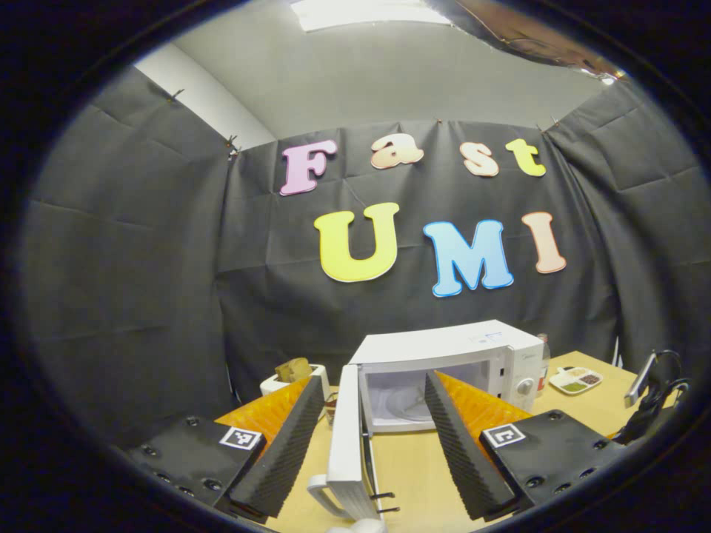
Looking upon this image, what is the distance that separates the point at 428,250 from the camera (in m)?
0.92

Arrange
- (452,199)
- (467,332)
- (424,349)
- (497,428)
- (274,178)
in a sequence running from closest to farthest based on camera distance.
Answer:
(497,428), (424,349), (467,332), (452,199), (274,178)

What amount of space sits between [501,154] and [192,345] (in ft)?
6.02

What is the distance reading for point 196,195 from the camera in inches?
35.35

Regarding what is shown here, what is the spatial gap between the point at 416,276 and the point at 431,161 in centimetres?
66.1

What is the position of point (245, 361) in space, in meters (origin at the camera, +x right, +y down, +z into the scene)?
(-0.502, 0.480, 0.905)

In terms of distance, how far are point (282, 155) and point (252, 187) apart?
0.915ft

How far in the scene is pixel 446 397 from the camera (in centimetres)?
10.4

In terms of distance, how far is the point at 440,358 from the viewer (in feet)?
1.44

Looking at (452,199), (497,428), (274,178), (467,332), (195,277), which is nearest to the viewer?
(497,428)

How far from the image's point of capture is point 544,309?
0.78 metres

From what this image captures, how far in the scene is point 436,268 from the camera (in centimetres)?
90.4

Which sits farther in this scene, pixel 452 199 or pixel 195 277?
pixel 452 199

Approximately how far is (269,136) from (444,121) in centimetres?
215.4

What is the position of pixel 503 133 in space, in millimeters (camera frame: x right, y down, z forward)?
(902, -952, 1032)

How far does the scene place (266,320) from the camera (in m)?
0.92

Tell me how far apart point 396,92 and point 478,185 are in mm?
1844

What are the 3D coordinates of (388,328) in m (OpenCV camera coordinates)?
(0.126, 0.273, 0.882)

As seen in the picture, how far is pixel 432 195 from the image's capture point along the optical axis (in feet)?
3.21

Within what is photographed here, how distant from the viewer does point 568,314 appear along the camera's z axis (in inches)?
28.85

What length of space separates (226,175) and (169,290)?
80.1cm

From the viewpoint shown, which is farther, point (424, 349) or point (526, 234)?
point (526, 234)

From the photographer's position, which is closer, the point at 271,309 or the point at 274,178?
the point at 271,309
